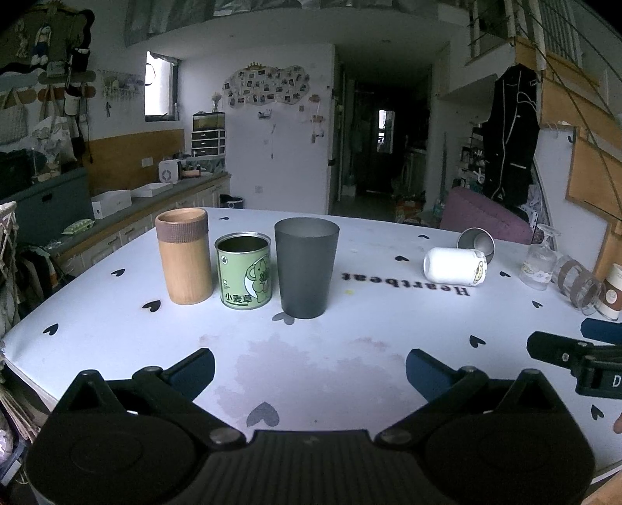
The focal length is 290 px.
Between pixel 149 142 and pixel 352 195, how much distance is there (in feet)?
9.085

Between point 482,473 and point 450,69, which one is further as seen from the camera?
point 450,69

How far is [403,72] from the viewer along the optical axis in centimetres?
267.3

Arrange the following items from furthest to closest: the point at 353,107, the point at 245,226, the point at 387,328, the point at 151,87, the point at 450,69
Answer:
the point at 353,107, the point at 151,87, the point at 450,69, the point at 245,226, the point at 387,328

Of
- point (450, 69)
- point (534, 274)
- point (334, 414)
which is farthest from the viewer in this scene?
point (450, 69)

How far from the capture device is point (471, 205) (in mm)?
1109

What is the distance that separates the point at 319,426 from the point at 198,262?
0.239 meters

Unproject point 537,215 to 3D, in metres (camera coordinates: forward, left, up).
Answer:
(0.798, -0.826, 0.246)

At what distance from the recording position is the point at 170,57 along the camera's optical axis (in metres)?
2.053

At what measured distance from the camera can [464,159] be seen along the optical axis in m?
1.799

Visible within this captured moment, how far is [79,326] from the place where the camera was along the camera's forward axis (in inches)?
11.55

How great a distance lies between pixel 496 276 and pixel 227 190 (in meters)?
2.837

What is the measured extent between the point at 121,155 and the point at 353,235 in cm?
228.9

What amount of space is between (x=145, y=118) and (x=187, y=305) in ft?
8.811

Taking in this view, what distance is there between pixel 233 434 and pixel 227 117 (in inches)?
123.01

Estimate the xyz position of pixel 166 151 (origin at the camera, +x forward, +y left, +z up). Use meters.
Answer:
(2.448, 1.438, 1.322)

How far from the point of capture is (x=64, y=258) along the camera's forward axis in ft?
3.309

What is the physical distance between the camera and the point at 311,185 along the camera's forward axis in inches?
107.97

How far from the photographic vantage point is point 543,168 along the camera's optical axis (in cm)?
71.6

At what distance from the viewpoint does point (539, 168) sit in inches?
29.22

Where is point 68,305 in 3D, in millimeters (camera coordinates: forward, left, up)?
(330, 371, -35)

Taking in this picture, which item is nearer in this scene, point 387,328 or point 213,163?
point 387,328

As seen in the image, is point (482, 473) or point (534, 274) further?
point (534, 274)
